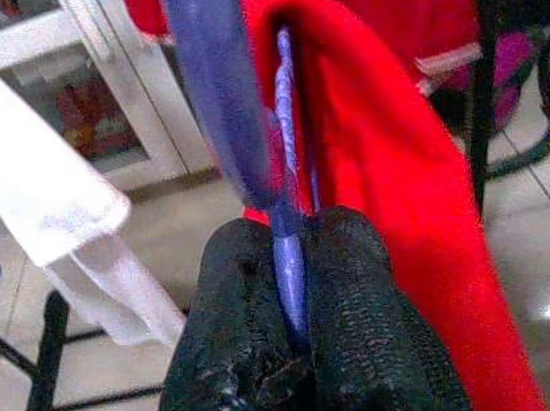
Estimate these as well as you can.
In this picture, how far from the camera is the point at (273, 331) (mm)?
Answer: around 67 mm
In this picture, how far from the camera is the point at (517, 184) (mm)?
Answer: around 1080 mm
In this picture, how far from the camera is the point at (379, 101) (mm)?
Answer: around 120 mm
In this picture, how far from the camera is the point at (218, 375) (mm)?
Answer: around 59 mm
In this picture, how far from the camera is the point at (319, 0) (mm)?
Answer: around 116 mm
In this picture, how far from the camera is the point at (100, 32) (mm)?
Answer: around 960 mm
